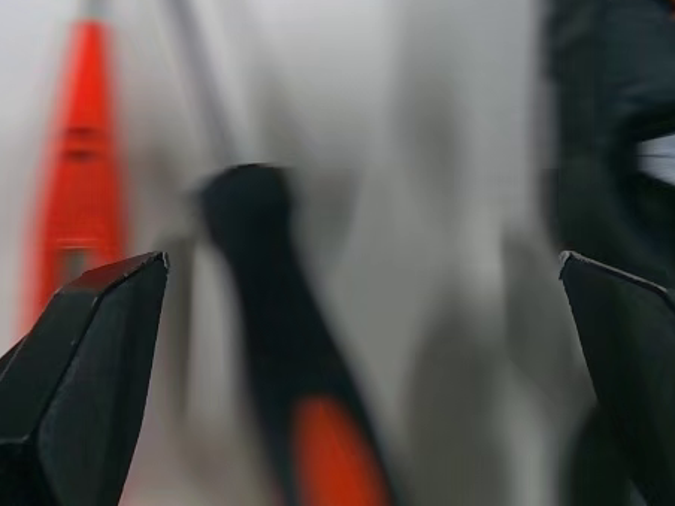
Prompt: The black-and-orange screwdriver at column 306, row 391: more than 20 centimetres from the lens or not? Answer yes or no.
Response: no

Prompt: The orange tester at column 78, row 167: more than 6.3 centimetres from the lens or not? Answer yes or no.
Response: yes

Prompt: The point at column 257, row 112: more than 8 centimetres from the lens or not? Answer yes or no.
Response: yes

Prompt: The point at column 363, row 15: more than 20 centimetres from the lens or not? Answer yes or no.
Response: no

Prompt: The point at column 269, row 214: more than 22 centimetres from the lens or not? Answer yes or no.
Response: no

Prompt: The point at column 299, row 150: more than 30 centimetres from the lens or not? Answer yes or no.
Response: no

